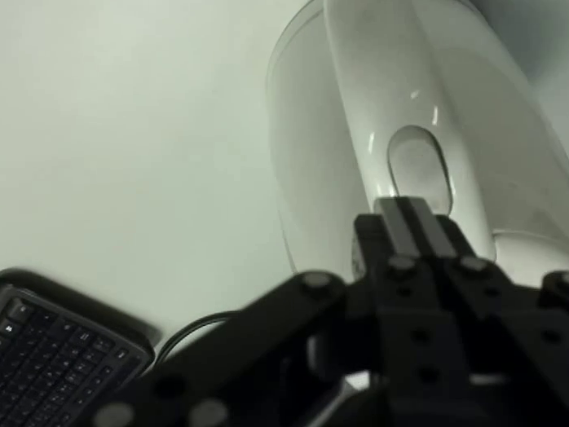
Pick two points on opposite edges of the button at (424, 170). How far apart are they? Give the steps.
Real size ≈ 1.7 cm
Edges: (391, 177), (446, 166)
Apparent size = sqrt((446 - 391)^2 + (177 - 166)^2) = 56 px
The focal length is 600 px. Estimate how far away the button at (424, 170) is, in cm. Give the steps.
Depth = focal length * real size / apparent size = 600 * 1.7 / 56 = 18.2 cm
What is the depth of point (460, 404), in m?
0.080
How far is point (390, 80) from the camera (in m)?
0.197
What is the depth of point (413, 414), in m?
0.078
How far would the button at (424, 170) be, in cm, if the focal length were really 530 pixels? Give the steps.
Depth = focal length * real size / apparent size = 530 * 1.7 / 56 = 16.1 cm
